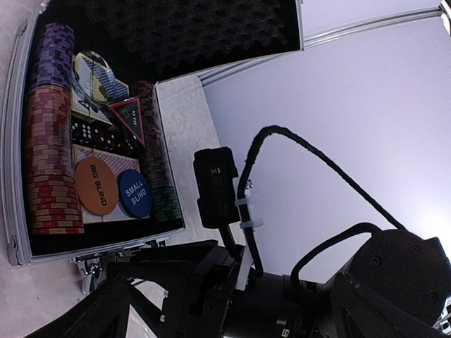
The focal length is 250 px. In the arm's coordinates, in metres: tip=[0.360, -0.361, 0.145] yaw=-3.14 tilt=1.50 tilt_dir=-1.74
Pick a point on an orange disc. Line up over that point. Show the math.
Orange disc: pixel (97, 190)
Where the gripper would land: (52, 306)
Offset right in the image ≈ -0.021 m (as if seen from straight overhead; perspective puts the point's pixel right of the landing spot)
Offset up in the image ≈ 0.090 m
Image right, in the arm's axes = (cos(yaw), sin(yaw)) = (cos(-3.14), sin(-3.14)) = (-1.000, -0.002)
Image up, in the arm's axes = (-sin(yaw), cos(yaw)) = (0.002, -1.000)
Move = offset right × image right + offset up × image up = -0.021 × (-1.000, -0.002) + 0.090 × (0.002, -1.000) = (0.021, -0.090) m
Target = tip + move = (0.360, -0.361) + (0.021, -0.090) = (0.381, -0.451) m
Length of the move = √(0.021² + (-0.090)²) = 0.092 m
Lined up already (within 0.02 m)? 0.092 ≥ 0.02, so no
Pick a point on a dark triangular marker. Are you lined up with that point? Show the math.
Dark triangular marker: pixel (127, 110)
Where the gripper would land: (52, 306)
Offset right in the image ≈ -0.044 m (as if seen from straight overhead; perspective puts the point's pixel right of the landing spot)
Offset up in the image ≈ 0.189 m
Image right, in the arm's axes = (cos(yaw), sin(yaw)) = (cos(-3.14), sin(-3.14)) = (-1.000, -0.002)
Image up, in the arm's axes = (-sin(yaw), cos(yaw)) = (0.002, -1.000)
Move = offset right × image right + offset up × image up = -0.044 × (-1.000, -0.002) + 0.189 × (0.002, -1.000) = (0.044, -0.189) m
Target = tip + move = (0.360, -0.361) + (0.044, -0.189) = (0.404, -0.550) m
Length of the move = √(0.044² + (-0.189)²) = 0.194 m
Lined up (within 0.02 m)? 0.194 ≥ 0.02, so no
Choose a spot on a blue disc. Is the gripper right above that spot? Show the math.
Blue disc: pixel (135, 197)
Where the gripper would land: (52, 306)
Offset right in the image ≈ 0.018 m
Offset up in the image ≈ 0.121 m
Image right, in the arm's axes = (cos(yaw), sin(yaw)) = (cos(-3.14), sin(-3.14)) = (-1.000, -0.002)
Image up, in the arm's axes = (-sin(yaw), cos(yaw)) = (0.002, -1.000)
Move = offset right × image right + offset up × image up = 0.018 × (-1.000, -0.002) + 0.121 × (0.002, -1.000) = (-0.018, -0.121) m
Target = tip + move = (0.360, -0.361) + (-0.018, -0.121) = (0.342, -0.482) m
Length of the move = √((-0.018)² + (-0.121)²) = 0.122 m
Lined up (within 0.02 m)? 0.122 ≥ 0.02, so no
